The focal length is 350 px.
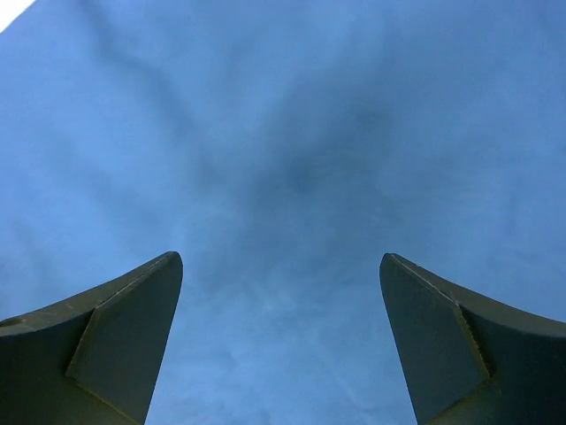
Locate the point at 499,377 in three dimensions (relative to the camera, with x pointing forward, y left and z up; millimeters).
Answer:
(66, -42, -32)

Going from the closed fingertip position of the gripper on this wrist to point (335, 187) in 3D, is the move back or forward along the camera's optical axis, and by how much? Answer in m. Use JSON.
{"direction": "forward", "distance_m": 0.073}

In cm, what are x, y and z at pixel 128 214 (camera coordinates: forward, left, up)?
(21.7, 9.5, -0.2)

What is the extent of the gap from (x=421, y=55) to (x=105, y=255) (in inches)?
9.18

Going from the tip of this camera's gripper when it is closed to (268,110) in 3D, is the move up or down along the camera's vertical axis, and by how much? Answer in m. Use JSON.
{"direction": "up", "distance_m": 0.080}

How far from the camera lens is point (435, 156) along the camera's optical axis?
8.77 inches

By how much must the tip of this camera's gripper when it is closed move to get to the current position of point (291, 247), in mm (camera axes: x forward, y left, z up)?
(78, -10, -5)

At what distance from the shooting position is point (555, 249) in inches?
9.48

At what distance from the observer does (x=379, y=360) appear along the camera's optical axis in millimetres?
247

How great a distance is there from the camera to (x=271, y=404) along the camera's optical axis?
0.810 feet

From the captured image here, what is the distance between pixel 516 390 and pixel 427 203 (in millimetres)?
180

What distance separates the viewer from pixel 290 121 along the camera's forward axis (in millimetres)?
214

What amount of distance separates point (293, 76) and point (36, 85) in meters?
0.150

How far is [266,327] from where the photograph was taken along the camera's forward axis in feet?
0.775

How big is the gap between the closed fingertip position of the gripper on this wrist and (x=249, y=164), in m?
0.084

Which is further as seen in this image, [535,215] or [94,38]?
[535,215]

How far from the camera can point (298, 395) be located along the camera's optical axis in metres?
0.247

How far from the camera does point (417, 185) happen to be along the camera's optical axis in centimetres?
22.6

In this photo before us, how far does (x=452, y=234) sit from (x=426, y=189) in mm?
37

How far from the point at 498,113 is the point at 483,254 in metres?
0.094

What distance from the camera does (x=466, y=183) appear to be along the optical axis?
228 mm

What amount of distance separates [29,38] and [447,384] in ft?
0.848

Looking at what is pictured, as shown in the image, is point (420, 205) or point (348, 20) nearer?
point (348, 20)

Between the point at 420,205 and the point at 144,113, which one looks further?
the point at 420,205

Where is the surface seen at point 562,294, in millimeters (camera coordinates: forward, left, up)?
(248, -203, -60)
